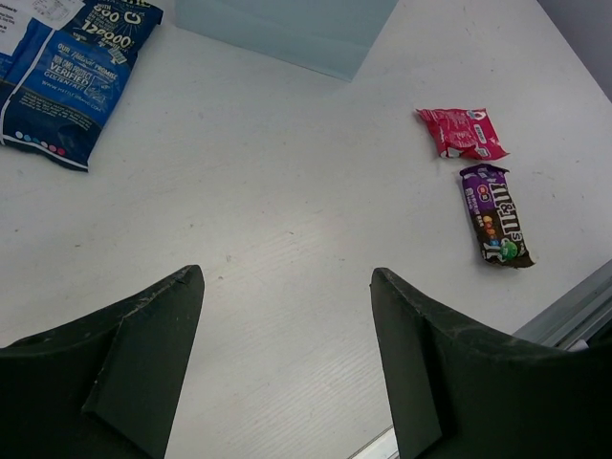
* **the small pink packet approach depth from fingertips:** 298 millimetres
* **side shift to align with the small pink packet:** 200 millimetres right
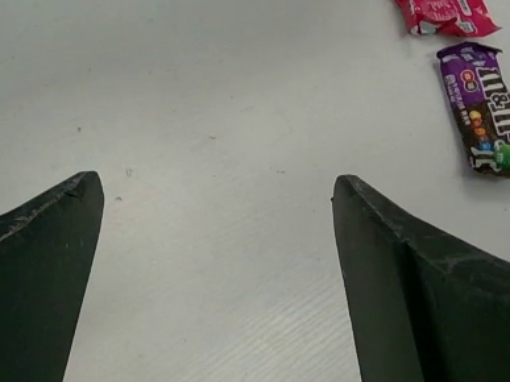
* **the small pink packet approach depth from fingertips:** 304 millimetres
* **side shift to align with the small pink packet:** 193 millimetres right
